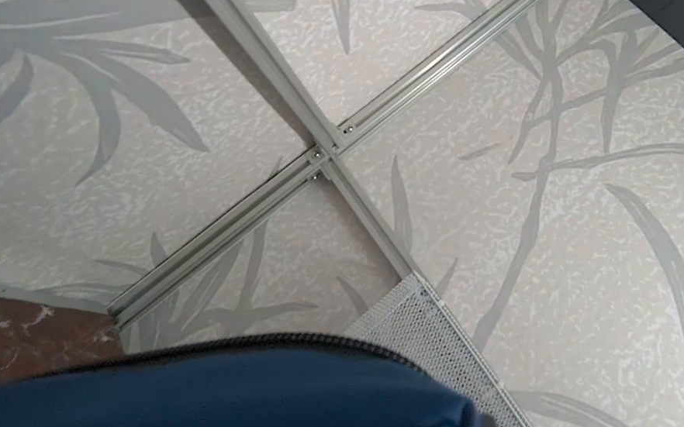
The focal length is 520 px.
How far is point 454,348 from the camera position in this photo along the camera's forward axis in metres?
0.719

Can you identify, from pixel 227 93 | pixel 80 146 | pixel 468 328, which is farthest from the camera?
pixel 468 328

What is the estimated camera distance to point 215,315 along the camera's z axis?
34.60 inches

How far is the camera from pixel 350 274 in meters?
0.829

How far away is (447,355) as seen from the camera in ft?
2.363

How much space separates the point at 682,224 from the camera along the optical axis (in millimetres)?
692

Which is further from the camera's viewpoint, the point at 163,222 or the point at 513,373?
the point at 163,222

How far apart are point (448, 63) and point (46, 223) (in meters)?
0.584

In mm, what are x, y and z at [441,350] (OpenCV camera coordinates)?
(141, 173, 724)

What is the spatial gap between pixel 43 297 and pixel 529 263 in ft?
2.082

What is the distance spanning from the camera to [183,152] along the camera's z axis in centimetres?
73.4

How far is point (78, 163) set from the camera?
66.1 centimetres

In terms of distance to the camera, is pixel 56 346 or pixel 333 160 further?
pixel 333 160

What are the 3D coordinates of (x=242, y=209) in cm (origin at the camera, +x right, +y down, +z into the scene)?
(-14.6, -1.1, 88.9)

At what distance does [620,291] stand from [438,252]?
0.273 m

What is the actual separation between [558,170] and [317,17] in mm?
422

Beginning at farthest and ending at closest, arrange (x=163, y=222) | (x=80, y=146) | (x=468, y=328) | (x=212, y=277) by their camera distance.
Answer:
1. (x=212, y=277)
2. (x=163, y=222)
3. (x=468, y=328)
4. (x=80, y=146)

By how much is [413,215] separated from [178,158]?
33.8cm

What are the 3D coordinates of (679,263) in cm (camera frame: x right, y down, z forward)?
(48.9, 7.3, 68.3)

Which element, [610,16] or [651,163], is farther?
[610,16]

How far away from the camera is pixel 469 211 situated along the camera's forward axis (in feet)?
2.631

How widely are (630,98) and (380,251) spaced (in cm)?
46.7

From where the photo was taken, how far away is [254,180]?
2.851 ft
